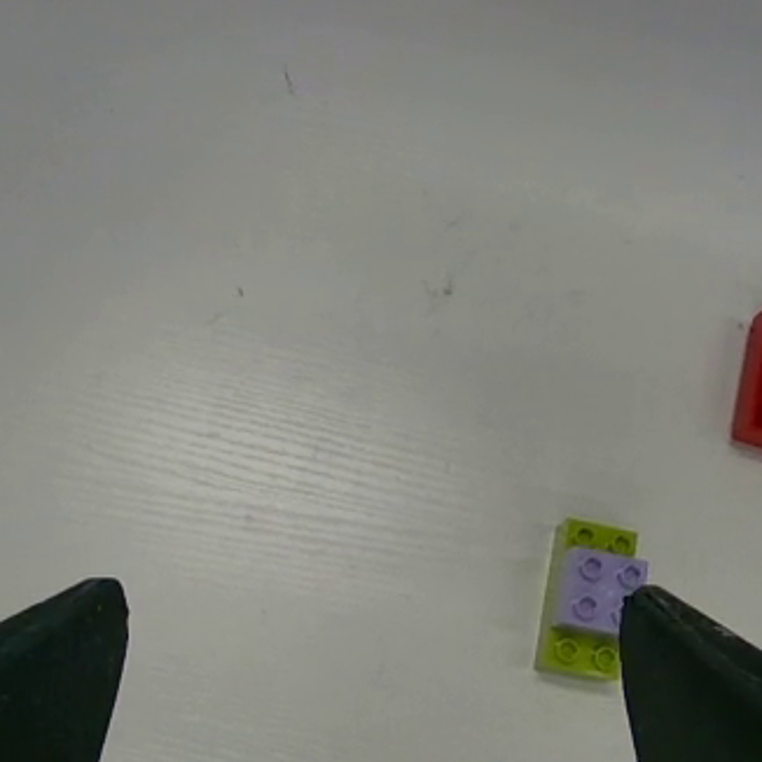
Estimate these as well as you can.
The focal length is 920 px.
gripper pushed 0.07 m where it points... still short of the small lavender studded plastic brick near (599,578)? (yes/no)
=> Yes.
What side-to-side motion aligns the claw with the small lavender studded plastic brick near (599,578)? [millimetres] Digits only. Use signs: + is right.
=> 84
